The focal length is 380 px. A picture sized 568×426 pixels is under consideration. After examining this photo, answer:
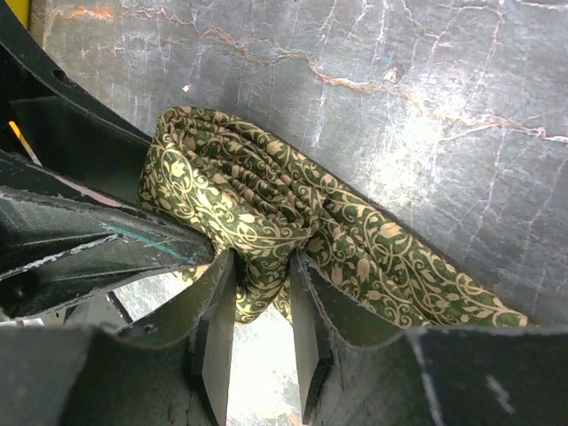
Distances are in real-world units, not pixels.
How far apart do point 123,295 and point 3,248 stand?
13.6 cm

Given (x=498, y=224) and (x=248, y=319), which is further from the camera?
(x=248, y=319)

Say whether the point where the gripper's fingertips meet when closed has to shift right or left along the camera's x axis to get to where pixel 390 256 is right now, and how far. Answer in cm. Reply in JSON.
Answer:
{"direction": "right", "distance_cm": 4.5}

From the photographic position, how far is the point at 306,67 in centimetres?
14.8

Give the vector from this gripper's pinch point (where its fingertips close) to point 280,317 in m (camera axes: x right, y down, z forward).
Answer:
(0.006, 0.031, 0.026)

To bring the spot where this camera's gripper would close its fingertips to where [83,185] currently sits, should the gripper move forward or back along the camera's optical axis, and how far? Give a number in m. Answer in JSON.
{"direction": "back", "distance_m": 0.021}

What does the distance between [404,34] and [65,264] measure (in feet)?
0.48

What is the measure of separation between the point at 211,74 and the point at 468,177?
0.397 feet

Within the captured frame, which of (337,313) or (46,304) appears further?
(46,304)

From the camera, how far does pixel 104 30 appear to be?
0.747 ft

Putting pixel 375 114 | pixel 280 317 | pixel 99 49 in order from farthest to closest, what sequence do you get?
pixel 99 49, pixel 280 317, pixel 375 114

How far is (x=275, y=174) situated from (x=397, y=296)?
0.06 m

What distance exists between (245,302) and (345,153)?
67 mm

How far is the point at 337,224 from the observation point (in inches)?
5.69

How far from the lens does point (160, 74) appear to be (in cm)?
20.2

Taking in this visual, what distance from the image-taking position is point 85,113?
0.15 m

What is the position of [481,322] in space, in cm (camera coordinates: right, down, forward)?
(6.0, 3.4, 12.0)

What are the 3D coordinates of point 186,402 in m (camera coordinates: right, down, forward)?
(-0.015, 0.030, 0.060)

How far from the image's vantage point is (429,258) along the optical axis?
5.02 inches

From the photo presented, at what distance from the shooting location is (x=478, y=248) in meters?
0.12

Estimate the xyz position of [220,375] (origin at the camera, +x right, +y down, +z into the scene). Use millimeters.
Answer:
(-16, 40, 94)

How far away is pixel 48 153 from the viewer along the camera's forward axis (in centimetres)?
16.0

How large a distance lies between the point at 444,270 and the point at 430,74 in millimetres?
62

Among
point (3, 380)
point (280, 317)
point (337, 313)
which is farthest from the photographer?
point (280, 317)

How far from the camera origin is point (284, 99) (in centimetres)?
15.6

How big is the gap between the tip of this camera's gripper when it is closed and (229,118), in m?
0.06

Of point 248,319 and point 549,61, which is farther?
point 248,319
